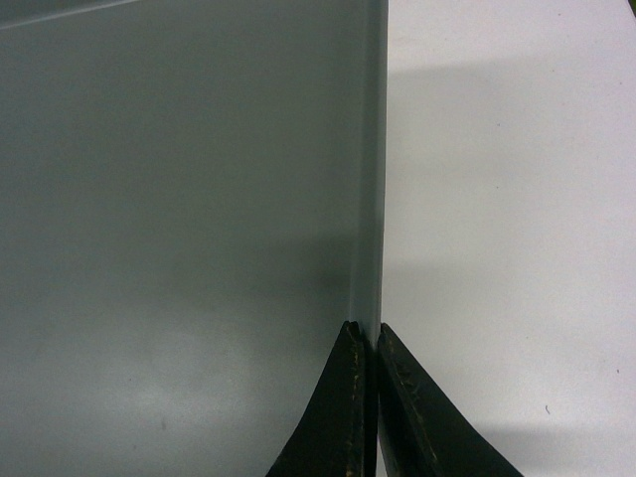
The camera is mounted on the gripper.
[INFO] the checkout at [507, 199] depth: 23cm
[INFO] the spot at pixel [163, 110] compared to the spot at pixel [60, 71], nearer: the spot at pixel [163, 110]
[INFO] point-to-point distance the checkout at [507, 199]–the spot at pixel [503, 307]: 6cm
[INFO] larger camera distance the spot at pixel [96, 214] or the spot at pixel [503, 307]: the spot at pixel [503, 307]
[INFO] Distance (the spot at pixel [163, 110], the spot at pixel [423, 196]): 15cm
[INFO] depth gap the spot at pixel [423, 196] vs the spot at pixel [360, 257]: 12cm
[INFO] the spot at pixel [105, 19] depth value: 18cm
